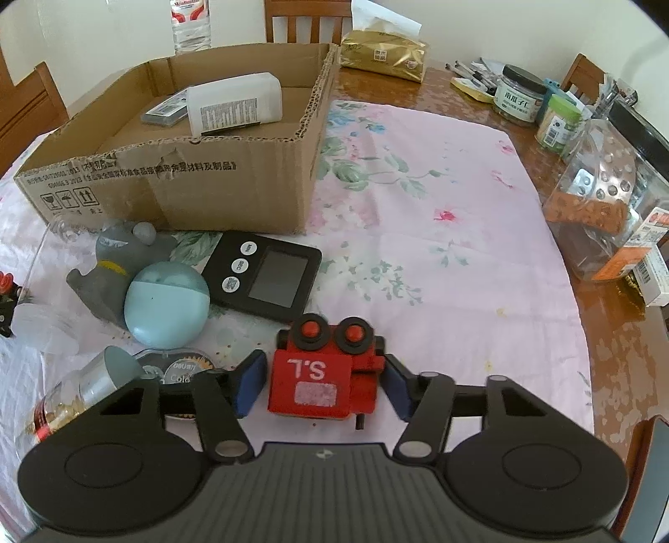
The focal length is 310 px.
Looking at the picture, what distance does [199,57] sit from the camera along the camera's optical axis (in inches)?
11.17

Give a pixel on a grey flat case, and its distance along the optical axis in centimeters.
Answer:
(165, 112), 26.9 centimeters

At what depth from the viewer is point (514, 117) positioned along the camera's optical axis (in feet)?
1.10

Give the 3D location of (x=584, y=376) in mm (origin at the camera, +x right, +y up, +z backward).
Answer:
(182, -63, -154)

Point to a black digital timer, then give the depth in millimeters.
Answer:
(268, 278), 182 millimeters

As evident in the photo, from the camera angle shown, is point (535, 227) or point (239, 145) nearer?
point (239, 145)

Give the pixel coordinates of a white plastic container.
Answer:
(234, 107)

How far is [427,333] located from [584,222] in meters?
0.18

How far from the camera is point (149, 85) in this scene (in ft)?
0.99

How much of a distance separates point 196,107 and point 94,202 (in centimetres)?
11.6

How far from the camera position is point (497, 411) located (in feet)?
0.22

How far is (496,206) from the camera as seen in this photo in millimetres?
236

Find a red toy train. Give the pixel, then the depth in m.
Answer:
(324, 378), 0.120 m

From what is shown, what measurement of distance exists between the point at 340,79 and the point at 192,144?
32.9cm

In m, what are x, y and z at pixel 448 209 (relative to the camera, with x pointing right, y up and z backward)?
(0.100, 0.062, -0.230)

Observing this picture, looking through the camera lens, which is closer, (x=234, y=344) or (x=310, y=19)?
(x=234, y=344)

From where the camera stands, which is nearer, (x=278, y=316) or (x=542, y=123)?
(x=278, y=316)

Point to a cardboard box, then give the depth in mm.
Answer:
(176, 188), 168 mm

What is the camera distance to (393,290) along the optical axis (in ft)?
0.62

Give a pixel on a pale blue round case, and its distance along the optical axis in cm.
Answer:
[167, 309], 15.1 cm

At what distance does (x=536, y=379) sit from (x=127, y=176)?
0.938ft

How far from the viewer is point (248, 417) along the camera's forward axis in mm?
146

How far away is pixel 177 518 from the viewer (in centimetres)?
3.4
